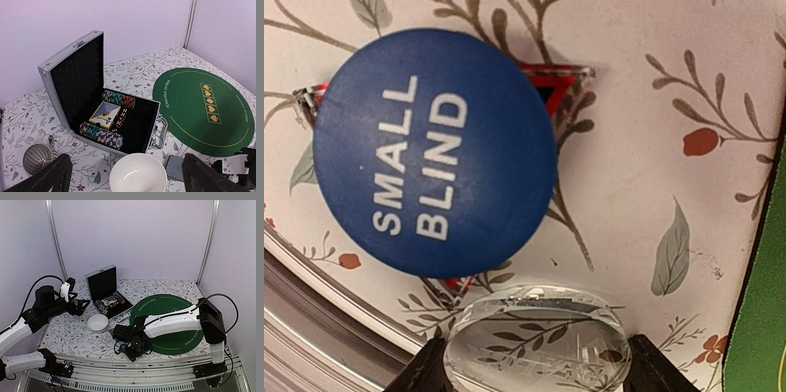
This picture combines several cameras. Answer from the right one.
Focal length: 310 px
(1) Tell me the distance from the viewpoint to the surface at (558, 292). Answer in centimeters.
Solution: About 8.2 cm
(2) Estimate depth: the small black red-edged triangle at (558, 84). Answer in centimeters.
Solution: About 6.0 cm
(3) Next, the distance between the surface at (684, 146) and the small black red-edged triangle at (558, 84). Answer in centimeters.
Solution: About 3.4 cm
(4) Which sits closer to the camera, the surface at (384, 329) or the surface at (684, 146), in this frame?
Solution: The surface at (684, 146)
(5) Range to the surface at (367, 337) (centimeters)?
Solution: About 11.6 cm
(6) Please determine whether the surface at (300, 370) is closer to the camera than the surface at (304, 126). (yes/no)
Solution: No
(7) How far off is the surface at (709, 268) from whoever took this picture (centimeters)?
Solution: About 8.0 cm
